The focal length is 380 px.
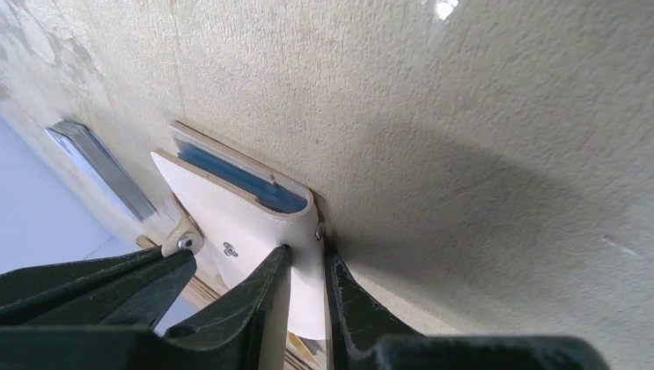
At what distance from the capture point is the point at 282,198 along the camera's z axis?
13.0 cm

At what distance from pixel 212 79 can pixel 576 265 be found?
0.107 metres

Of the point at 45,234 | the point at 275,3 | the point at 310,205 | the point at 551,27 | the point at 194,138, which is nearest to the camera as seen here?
the point at 551,27

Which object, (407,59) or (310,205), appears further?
(310,205)

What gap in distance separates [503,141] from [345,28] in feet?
0.120

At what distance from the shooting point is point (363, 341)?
6.5cm

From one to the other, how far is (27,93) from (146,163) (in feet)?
0.554

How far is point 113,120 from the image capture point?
0.209 meters

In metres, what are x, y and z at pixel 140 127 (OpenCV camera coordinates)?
(-0.093, -0.029, 0.190)

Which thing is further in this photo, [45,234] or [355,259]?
[45,234]

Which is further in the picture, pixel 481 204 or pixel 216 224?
pixel 216 224

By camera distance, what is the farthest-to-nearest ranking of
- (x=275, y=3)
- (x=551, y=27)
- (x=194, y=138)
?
(x=194, y=138)
(x=275, y=3)
(x=551, y=27)

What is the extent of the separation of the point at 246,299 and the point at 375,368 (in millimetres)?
61

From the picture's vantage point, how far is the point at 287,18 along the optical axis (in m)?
0.081

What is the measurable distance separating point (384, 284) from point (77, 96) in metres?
0.210

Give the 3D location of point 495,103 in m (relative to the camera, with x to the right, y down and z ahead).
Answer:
(0.029, -0.014, 0.064)

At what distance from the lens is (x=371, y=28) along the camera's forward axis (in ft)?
0.229

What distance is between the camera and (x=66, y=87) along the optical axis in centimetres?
22.5

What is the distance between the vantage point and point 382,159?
0.302 ft

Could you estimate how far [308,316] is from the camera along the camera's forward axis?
17.9cm

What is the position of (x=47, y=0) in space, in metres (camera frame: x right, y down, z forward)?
(-0.113, -0.074, 0.153)

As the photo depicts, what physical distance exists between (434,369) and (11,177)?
0.773 metres

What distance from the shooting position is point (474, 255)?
0.095 meters
